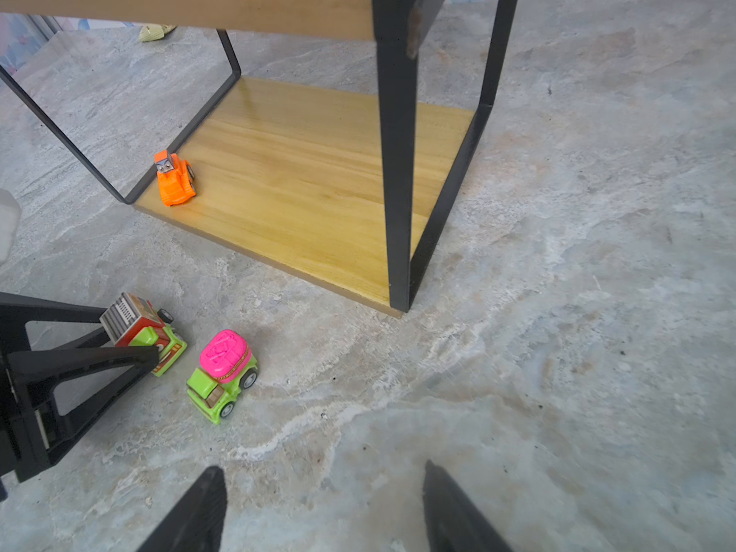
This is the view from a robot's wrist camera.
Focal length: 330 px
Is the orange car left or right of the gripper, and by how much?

Left 0.128m

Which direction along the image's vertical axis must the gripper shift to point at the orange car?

Up

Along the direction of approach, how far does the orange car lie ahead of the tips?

0.251m

